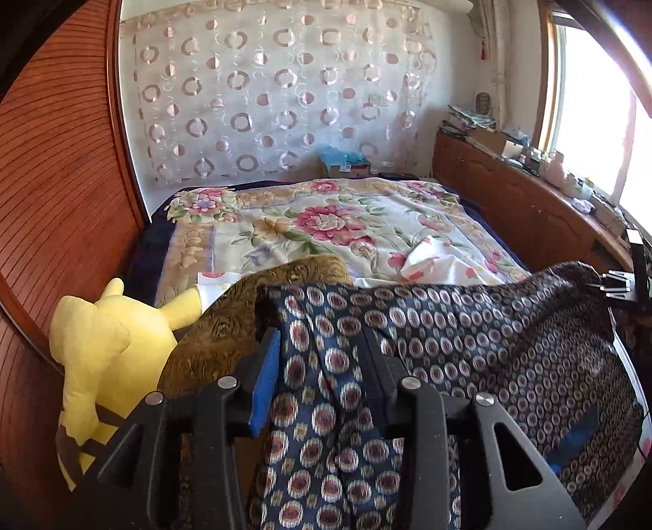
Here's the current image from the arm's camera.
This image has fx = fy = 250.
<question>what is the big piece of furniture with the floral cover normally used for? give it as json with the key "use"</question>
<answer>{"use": "sleeping"}</answer>
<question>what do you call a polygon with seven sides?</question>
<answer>a heptagon</answer>
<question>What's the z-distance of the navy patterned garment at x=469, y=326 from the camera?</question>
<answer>approximately 19.7 centimeters</answer>
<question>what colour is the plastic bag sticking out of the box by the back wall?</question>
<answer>light blue</answer>
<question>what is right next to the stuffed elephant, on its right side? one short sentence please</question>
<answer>a brown patterned cushion is right next to the stuffed elephant.</answer>
